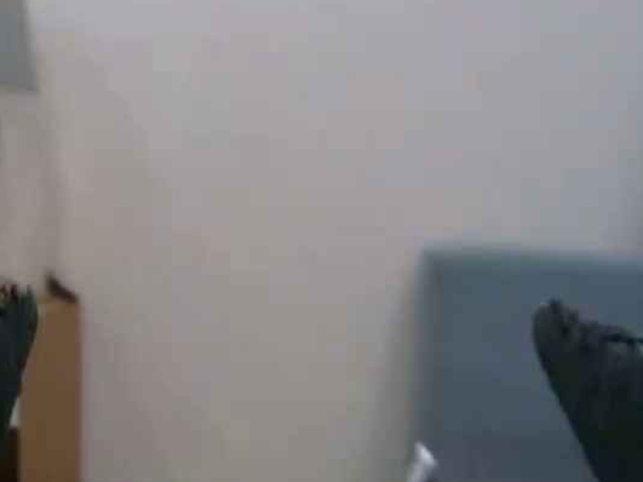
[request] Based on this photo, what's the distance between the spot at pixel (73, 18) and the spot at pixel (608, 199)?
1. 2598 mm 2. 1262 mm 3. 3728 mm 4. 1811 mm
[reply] 2
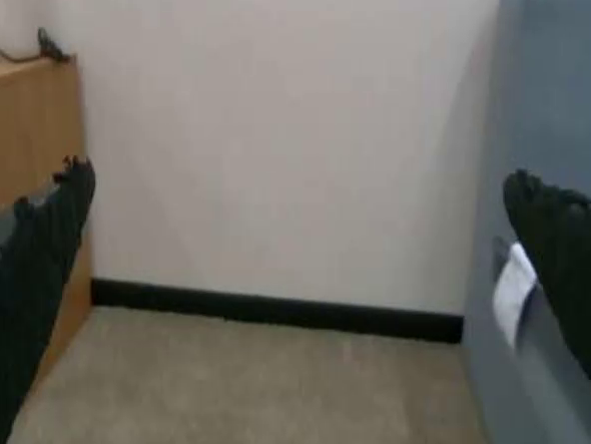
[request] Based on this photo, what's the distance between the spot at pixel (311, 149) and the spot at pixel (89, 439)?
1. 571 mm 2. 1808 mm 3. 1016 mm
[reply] 1
